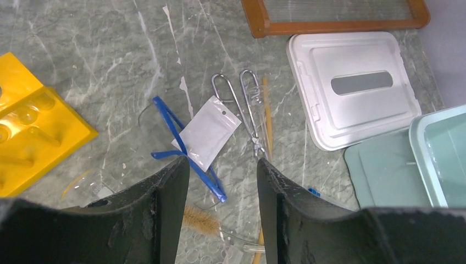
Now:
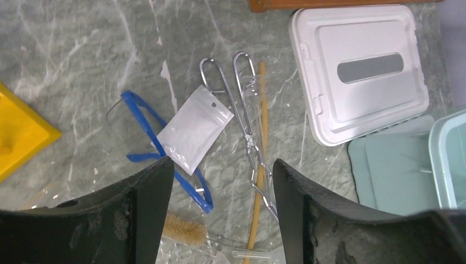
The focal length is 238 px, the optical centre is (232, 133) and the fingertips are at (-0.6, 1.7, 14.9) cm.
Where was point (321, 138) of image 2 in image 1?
[320, 143]
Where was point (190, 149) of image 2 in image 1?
[204, 149]
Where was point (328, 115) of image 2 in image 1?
[326, 122]
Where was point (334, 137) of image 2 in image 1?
[333, 142]
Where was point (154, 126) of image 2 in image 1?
[174, 129]
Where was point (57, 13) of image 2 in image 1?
[101, 40]
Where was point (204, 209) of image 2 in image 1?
[217, 203]
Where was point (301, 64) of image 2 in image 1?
[299, 78]
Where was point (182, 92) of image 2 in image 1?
[197, 101]
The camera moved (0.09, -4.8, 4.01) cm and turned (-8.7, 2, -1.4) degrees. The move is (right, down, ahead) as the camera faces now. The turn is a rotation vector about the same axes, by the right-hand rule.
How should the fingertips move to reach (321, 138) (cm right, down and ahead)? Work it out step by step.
Same point in image 1: (320, 143)
Lens distortion: small
With the camera's turn undone = (320, 143) rotated by (8.7, -2, 1.4) degrees = (311, 109)
Parallax in y = 109 − 138 = -29 px
Pixels from centre = 109 − 133 = -24 px
Depth = (focal length × move down − pixels from centre × move ahead) / parallax = (238 × (-4.8) − (-24) × 4.01) / (-29) = (-1142.4 − (-96.24)) / (-29) = -1046.16 / (-29) = 36.1 cm
Right of the camera = (x − centre x) × depth / focal length = (321 − 232) × 36.1 / 238 = 13.5 cm
Down from the camera = (y − centre y) × depth / focal length = (138 − 133) × 36.1 / 238 = 0.8 cm
From the fingertips = (right, down, depth) − fingertips = (13.5, 0.8, 36.1) − (-0.6, 1.7, 14.9) = (14.1, -0.9, 21.2) cm
Between the fingers? no
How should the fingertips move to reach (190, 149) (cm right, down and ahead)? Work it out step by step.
Same point in image 1: (204, 149)
Lens distortion: small
With the camera's turn undone = (204, 149) rotated by (8.7, -2, 1.4) degrees = (196, 112)
Parallax in y = 112 − 149 = -37 px
Pixels from centre = 112 − 133 = -21 px
Depth = (focal length × move down − pixels from centre × move ahead) / parallax = (238 × (-4.8) − (-21) × 4.01) / (-37) = (-1142.4 − (-84.21)) / (-37) = -1058.19 / (-37) = 28.6 cm
Right of the camera = (x − centre x) × depth / focal length = (190 − 232) × 28.6 / 238 = -5.0 cm
Down from the camera = (y − centre y) × depth / focal length = (149 − 133) × 28.6 / 238 = 1.9 cm
From the fingertips = (right, down, depth) − fingertips = (-5.0, 1.9, 28.6) − (-0.6, 1.7, 14.9) = (-4.4, 0.2, 13.7) cm
Between the fingers? no
